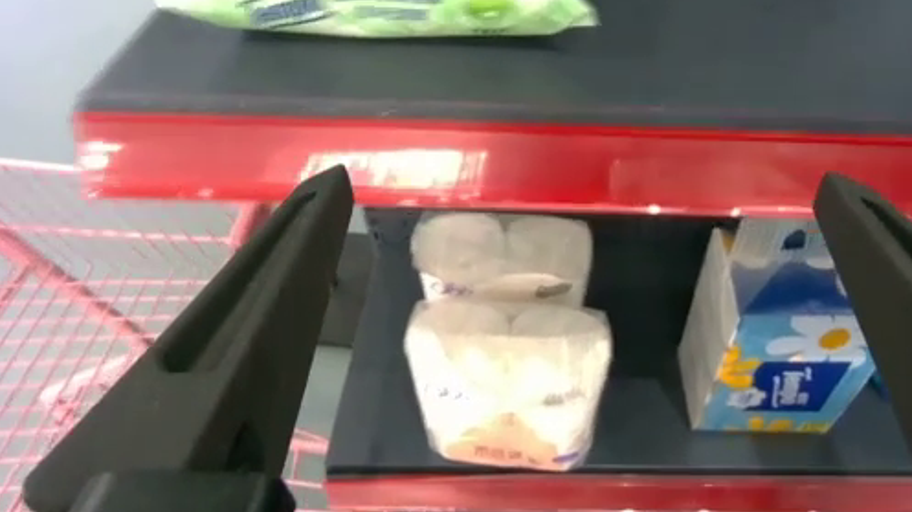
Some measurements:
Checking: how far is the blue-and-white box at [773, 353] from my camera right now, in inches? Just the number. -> 19.1
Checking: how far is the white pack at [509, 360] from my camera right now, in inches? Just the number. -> 18.4
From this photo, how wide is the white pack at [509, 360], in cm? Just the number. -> 15.0
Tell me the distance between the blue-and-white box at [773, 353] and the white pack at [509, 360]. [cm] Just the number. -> 21.5
